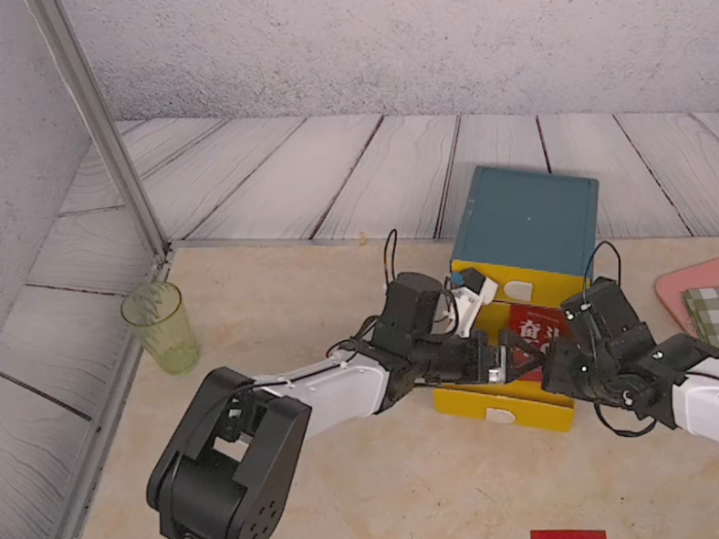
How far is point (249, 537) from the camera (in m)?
0.53
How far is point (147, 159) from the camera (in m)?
1.14
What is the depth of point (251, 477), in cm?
52.4
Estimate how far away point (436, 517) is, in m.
0.91
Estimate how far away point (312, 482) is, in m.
0.95
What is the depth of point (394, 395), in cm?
75.1
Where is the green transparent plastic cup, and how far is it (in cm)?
(176, 352), 103.6 cm
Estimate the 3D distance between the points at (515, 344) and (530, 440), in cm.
20.8
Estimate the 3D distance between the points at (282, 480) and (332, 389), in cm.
10.8
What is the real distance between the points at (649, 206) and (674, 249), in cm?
9.4
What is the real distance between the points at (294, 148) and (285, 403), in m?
0.67
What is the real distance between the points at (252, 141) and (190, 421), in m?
0.68
